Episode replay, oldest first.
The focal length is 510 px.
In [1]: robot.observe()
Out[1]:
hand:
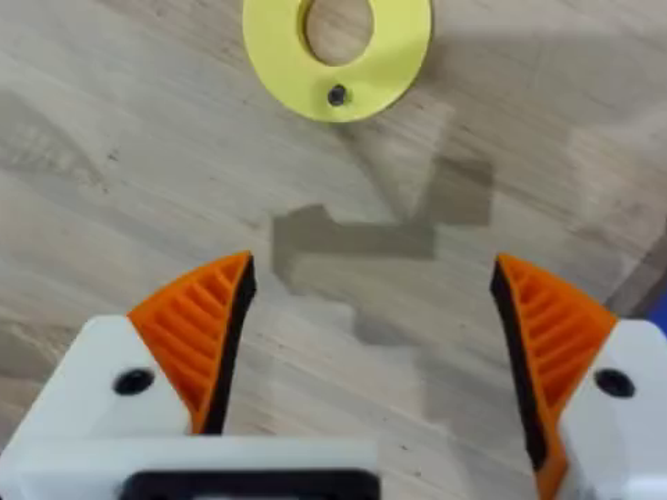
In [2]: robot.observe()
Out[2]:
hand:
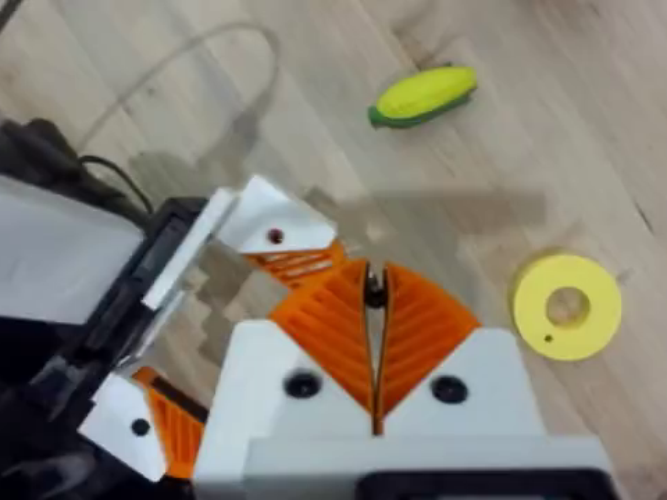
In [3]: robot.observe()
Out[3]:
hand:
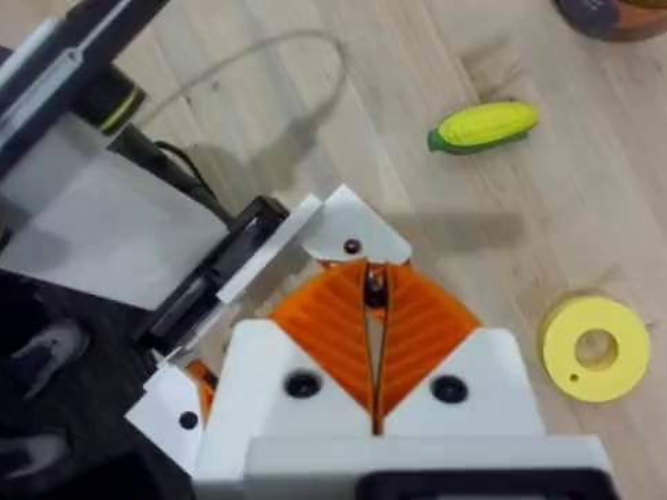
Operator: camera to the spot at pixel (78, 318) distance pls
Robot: Approx. 1.215 m
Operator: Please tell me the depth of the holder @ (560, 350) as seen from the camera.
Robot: Approx. 0.423 m
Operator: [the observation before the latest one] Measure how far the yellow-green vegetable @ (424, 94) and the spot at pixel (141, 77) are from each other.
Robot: Approx. 0.243 m
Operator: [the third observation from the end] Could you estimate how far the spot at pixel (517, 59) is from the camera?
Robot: Approx. 0.240 m
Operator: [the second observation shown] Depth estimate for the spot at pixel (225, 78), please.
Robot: Approx. 0.438 m
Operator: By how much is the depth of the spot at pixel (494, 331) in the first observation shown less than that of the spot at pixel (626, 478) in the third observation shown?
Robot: 0.158 m
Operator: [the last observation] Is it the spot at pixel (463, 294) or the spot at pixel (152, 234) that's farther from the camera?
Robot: The spot at pixel (463, 294)
